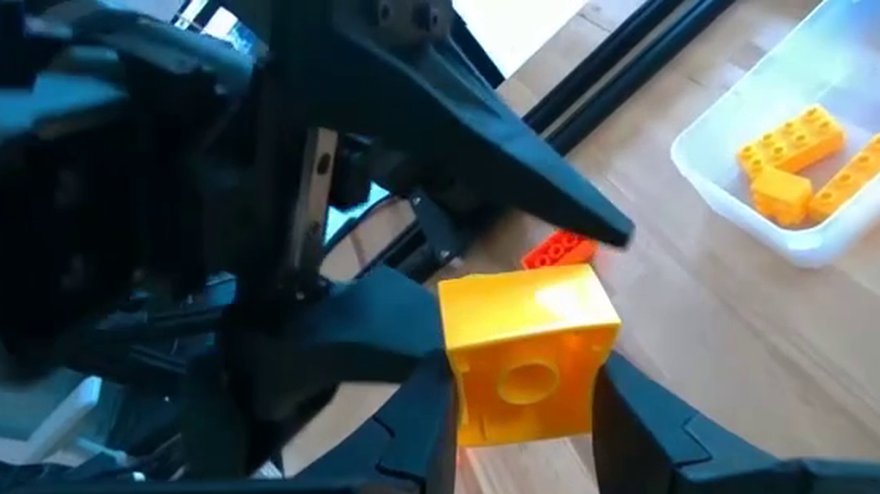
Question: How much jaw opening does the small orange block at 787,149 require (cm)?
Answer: 3.4 cm

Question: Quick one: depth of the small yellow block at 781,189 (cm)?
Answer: 35.6 cm

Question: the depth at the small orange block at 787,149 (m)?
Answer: 0.377 m

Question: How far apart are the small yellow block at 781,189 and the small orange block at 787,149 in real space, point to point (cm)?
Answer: 4.3 cm

